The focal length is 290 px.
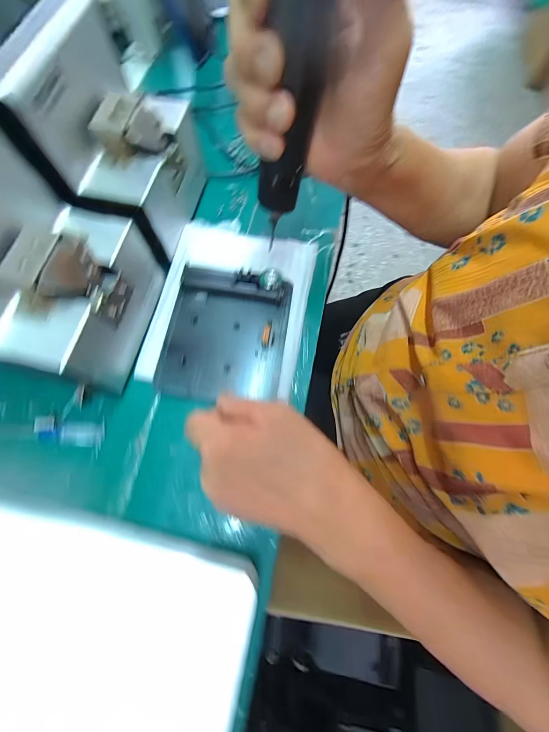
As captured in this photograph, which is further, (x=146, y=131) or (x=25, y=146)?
(x=146, y=131)

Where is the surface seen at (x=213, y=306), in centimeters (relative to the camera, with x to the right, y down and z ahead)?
(-6.0, -5.9, 28.5)

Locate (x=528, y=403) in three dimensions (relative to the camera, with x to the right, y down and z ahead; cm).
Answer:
(15.6, 2.3, 17.7)

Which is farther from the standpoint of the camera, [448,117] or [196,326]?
[448,117]

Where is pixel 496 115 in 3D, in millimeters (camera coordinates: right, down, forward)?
(1173, -1319, 1519)

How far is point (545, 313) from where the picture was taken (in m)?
0.176

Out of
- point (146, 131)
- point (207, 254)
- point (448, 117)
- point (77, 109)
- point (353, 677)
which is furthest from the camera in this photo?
point (448, 117)

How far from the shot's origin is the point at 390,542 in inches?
6.67

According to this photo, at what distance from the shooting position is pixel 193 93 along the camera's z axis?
0.367m

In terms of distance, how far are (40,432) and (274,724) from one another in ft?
2.082

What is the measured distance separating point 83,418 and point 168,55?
525mm

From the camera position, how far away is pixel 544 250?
18.1cm

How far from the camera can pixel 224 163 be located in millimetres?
348

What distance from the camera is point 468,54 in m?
1.742

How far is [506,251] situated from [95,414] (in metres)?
0.350

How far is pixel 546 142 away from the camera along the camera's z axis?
0.217 metres

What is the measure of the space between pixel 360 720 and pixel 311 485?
0.608m

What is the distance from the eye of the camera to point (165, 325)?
27.6 cm

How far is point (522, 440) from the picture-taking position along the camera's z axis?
0.179 meters

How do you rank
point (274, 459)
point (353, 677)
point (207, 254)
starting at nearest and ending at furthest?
point (274, 459)
point (207, 254)
point (353, 677)

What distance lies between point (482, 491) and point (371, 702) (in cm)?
59.2

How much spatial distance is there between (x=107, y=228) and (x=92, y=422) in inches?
6.37

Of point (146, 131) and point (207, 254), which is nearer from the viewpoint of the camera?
point (146, 131)
